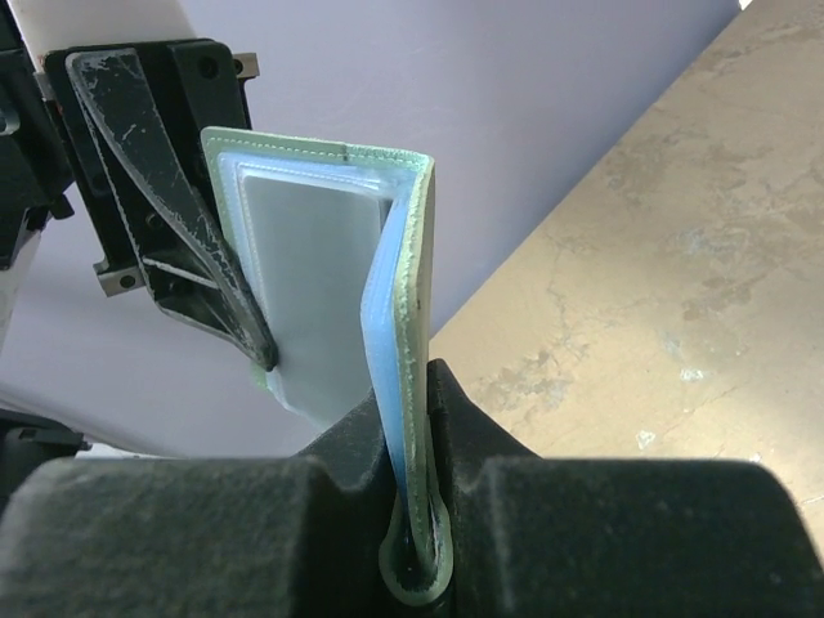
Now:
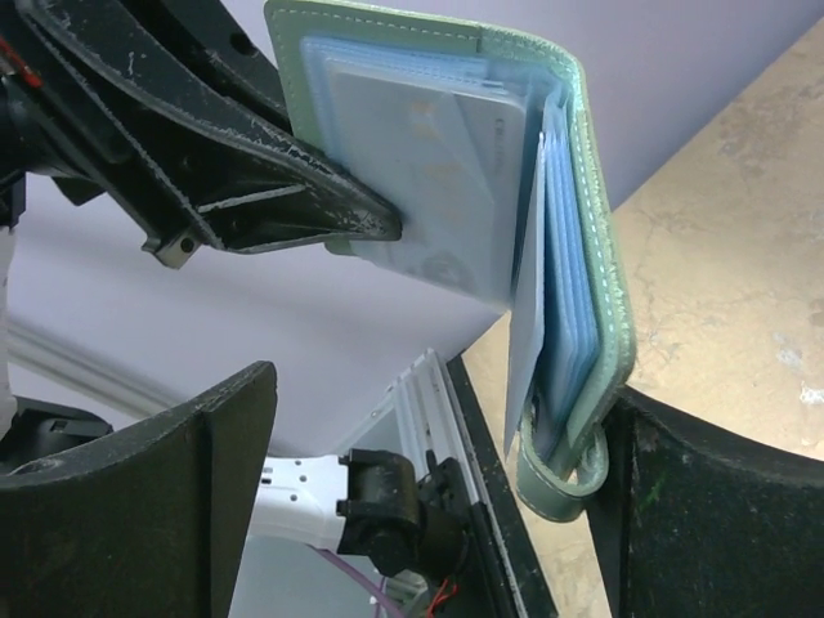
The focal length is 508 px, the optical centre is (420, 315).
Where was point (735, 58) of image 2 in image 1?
[614, 111]
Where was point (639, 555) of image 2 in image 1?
on the gripper
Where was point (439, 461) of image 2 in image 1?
hidden
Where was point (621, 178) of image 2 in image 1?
[530, 209]
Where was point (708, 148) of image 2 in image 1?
[599, 183]
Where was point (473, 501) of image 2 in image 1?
hidden
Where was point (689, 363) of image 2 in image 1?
[597, 359]
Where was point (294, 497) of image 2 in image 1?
hidden
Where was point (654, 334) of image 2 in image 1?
[567, 338]
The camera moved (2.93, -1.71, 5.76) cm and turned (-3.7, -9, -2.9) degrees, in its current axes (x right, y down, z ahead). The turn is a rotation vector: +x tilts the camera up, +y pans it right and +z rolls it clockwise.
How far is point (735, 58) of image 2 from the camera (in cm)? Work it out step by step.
Same point in image 1: (614, 111)
Lens distortion: small
With the camera's turn undone = (614, 111) rotated by (3.7, 9, 2.9) degrees = (732, 67)
Parallax in y = 67 - 58 = 9 px, too small to triangulate
Depth: about 57.3 cm
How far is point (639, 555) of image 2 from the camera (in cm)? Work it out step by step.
Same point in image 1: it moves with the camera, so can't triangulate
Depth: about 9.6 cm
